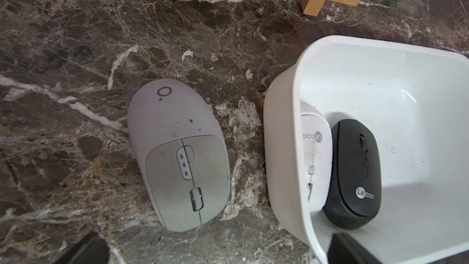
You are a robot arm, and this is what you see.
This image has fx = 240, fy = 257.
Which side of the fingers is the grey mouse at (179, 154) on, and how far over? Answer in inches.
Looks like 1.0 in to the left.

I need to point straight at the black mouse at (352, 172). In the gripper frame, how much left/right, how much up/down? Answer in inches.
To line the gripper up with the black mouse at (352, 172) in its own frame, it should move 4.7 in to the right and 2.3 in down.

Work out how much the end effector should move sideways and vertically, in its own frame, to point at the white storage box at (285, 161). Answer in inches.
It's 1.9 in to the right and 0.9 in down.

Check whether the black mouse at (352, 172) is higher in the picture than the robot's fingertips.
Yes.

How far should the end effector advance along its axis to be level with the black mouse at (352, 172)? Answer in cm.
Still 10.6 cm.

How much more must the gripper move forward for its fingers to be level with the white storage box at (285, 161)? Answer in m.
0.075 m ahead.

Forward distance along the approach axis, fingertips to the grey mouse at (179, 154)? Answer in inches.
2.7 in from the fingertips.

